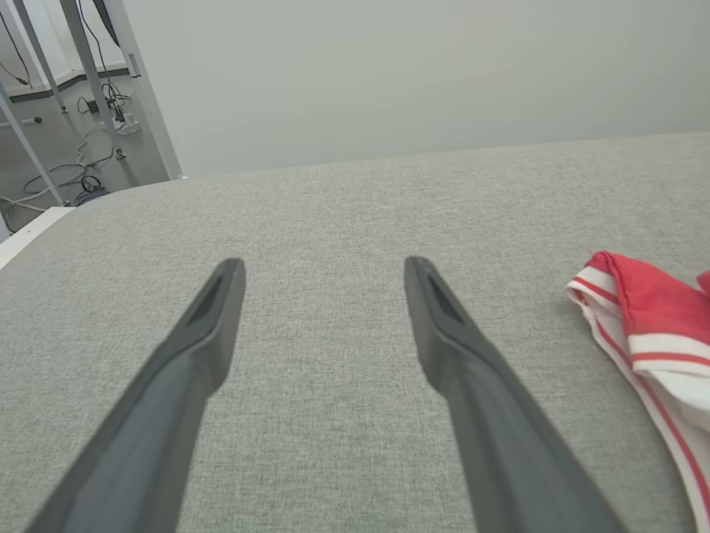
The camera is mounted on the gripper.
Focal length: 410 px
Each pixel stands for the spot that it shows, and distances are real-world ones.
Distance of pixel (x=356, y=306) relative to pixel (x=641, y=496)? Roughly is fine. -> Around 6 inches.
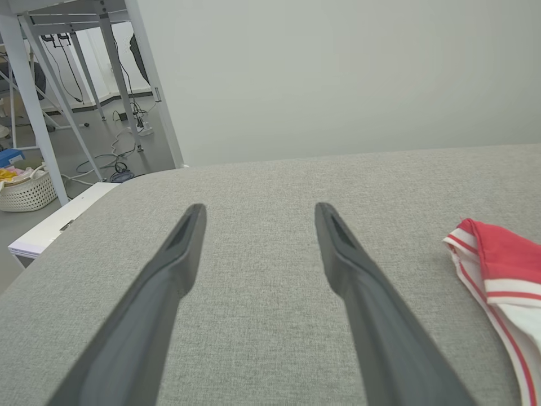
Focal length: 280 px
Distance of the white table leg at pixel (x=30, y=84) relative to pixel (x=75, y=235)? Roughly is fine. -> Around 32 inches.
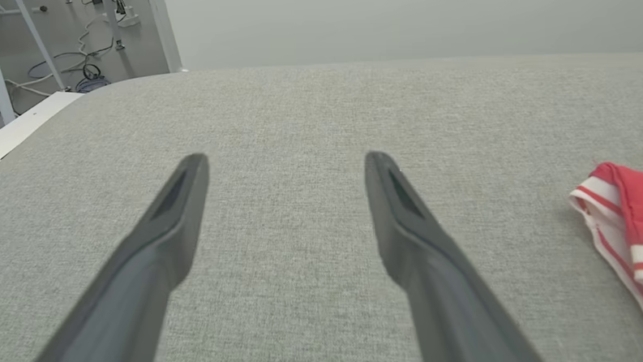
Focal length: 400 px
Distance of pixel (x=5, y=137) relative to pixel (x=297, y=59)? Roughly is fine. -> Around 25 inches.
